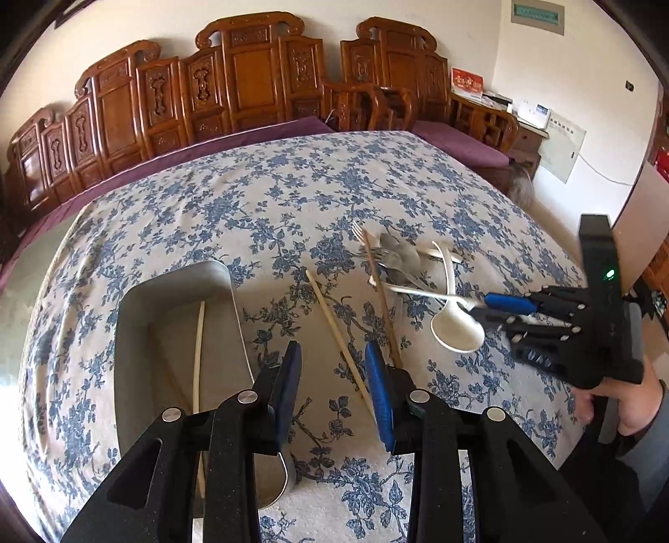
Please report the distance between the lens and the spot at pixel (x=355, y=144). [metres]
0.56
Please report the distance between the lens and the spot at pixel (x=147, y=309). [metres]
0.22
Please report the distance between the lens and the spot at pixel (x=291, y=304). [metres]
0.26
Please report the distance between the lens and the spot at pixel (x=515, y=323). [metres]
0.18
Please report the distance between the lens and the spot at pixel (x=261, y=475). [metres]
0.15
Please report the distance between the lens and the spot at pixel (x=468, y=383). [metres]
0.20
